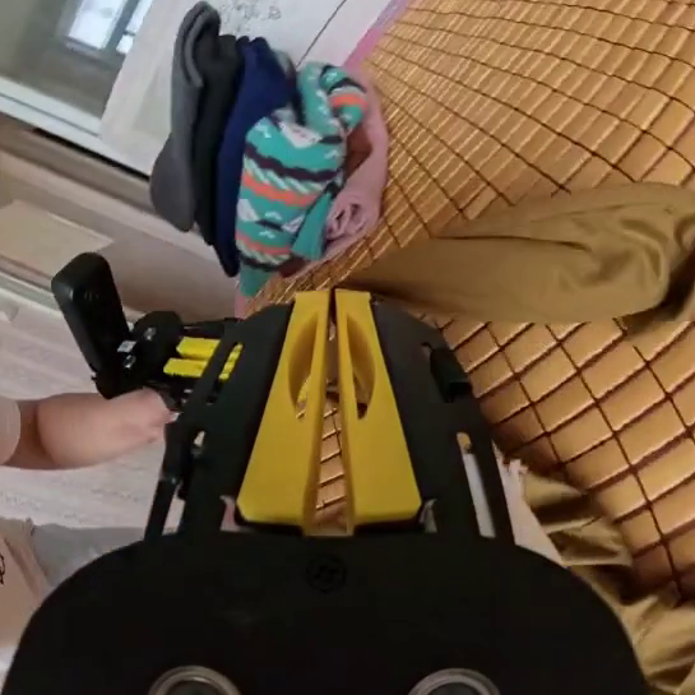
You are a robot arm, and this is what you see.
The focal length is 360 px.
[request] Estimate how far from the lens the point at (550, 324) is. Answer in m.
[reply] 0.183 meters
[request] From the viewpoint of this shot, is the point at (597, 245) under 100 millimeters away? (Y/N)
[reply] N
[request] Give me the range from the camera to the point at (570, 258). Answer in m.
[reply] 0.177 meters
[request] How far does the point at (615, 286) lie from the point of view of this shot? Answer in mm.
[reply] 156 millimeters
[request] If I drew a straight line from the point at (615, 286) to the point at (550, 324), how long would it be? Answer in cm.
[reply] 4.2 centimeters
